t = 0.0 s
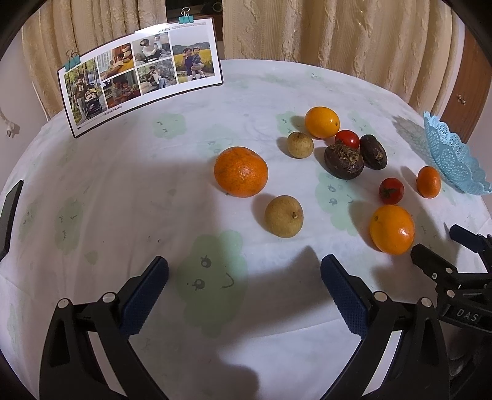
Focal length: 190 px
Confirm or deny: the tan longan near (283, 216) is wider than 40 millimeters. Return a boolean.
False
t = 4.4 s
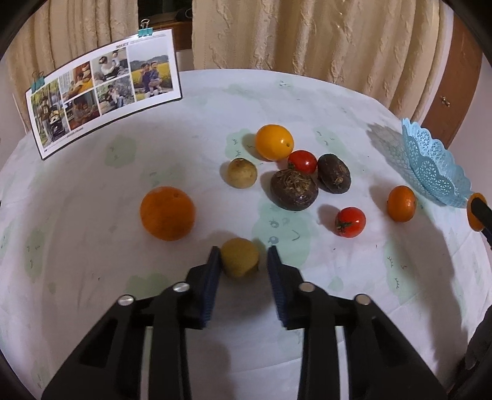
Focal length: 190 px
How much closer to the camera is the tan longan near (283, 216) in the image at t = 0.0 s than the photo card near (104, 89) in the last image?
88 millimeters.
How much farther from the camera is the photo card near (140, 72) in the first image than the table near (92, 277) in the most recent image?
120 millimeters.
